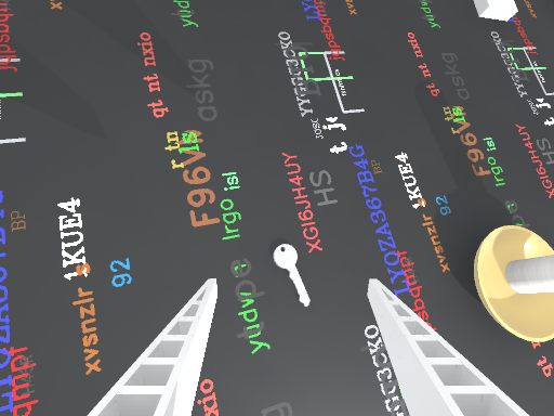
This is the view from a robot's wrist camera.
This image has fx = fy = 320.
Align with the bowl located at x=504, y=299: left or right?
right

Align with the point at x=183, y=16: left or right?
left

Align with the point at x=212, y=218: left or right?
left

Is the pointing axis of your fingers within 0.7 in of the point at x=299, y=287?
no

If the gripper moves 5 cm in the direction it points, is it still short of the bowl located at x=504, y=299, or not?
yes

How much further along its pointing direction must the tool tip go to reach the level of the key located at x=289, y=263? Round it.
roughly 7 cm

